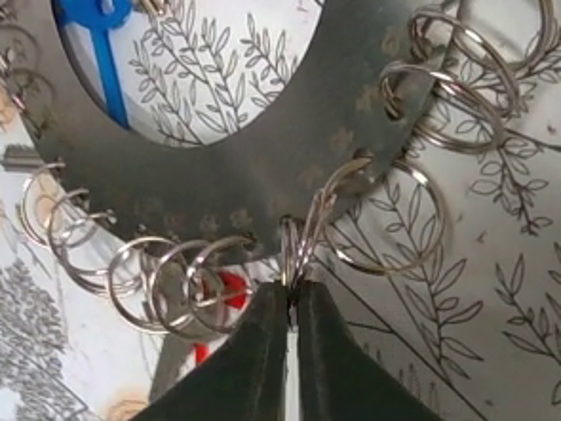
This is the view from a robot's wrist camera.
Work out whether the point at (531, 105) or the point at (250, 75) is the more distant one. the point at (250, 75)
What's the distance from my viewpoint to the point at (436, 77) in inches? approx. 5.2 inches
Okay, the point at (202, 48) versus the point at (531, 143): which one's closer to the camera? the point at (531, 143)
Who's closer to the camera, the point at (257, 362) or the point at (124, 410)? the point at (257, 362)
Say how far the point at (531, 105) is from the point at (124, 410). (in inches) approx. 5.8 inches
